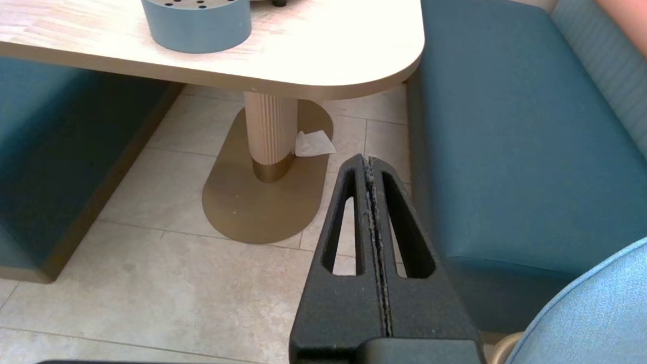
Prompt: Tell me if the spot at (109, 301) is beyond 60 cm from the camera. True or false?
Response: true

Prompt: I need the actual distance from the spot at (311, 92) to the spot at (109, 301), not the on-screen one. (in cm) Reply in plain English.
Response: Approximately 87.2 cm.

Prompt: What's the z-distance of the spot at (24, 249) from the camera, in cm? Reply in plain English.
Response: 79.7 cm or so.

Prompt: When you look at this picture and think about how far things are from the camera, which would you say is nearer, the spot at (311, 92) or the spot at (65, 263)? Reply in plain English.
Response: Pretty sure it's the spot at (311, 92).

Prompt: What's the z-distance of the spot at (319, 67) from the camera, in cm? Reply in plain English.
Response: That's 39.9 cm.

